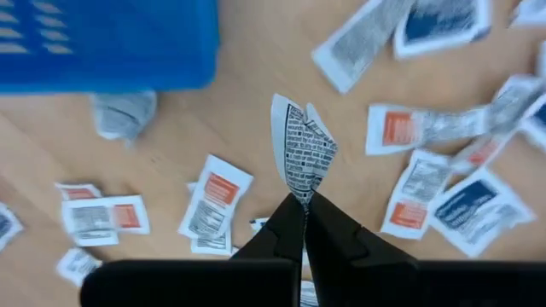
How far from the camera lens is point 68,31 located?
0.16 m

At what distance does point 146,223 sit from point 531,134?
10.06 inches

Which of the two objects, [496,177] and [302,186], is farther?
[496,177]

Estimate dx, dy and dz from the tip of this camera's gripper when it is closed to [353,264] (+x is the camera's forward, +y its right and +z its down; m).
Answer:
(-0.053, 0.006, 0.004)

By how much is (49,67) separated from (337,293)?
17.3 cm

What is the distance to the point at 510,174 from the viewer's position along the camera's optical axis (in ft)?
0.56

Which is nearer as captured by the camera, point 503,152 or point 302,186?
point 302,186

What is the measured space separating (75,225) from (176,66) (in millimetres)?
169

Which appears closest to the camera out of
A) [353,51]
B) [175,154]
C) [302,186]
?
[302,186]

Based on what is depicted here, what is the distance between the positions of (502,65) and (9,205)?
349mm

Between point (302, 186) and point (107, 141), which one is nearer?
point (302, 186)

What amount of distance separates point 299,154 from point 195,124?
100 mm

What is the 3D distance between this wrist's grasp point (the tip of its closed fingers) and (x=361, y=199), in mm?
92

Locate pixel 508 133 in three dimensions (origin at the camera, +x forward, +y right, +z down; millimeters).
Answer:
(160, 137, -13)

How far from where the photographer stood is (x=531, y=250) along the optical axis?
0.616 ft

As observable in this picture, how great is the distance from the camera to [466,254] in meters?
0.19

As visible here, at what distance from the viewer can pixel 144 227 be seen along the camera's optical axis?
0.21 m

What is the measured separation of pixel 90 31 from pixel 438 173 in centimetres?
22.8

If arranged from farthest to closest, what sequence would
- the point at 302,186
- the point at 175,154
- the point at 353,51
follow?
1. the point at 175,154
2. the point at 353,51
3. the point at 302,186

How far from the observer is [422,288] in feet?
0.12

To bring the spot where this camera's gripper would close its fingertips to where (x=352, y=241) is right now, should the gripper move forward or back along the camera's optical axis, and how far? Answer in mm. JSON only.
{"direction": "back", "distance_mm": 44}

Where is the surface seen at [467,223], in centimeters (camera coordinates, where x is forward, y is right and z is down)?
(18.5, 13.0, 4.6)

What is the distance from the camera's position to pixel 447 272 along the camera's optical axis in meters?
0.03

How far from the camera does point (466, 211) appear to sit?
0.597ft

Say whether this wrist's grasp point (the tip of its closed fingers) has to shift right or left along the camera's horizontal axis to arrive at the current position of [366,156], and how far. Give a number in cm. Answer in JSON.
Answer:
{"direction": "right", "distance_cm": 4.9}

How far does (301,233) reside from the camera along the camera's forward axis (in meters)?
0.07

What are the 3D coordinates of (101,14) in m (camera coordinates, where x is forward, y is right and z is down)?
(0.158, -0.099, -0.081)
